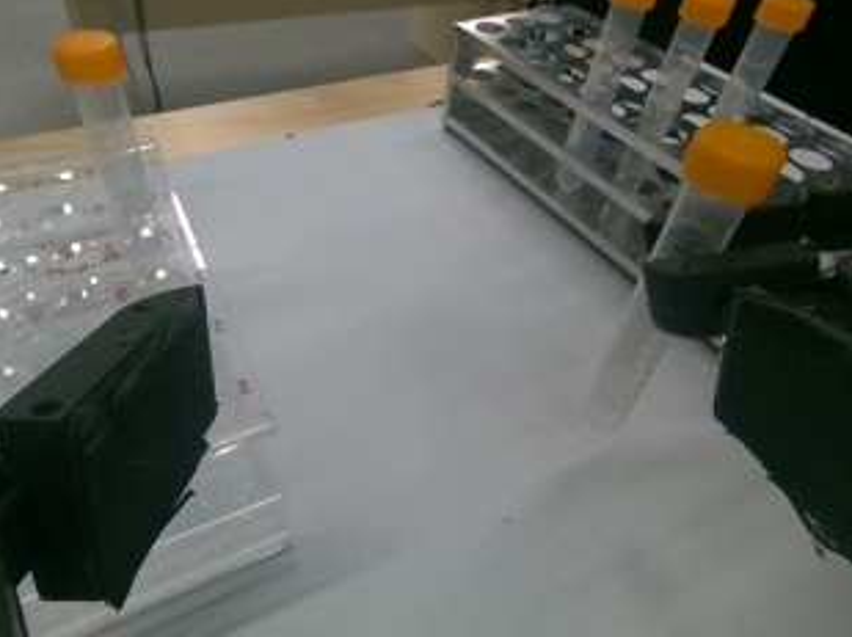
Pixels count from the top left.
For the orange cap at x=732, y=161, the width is 2 cm.
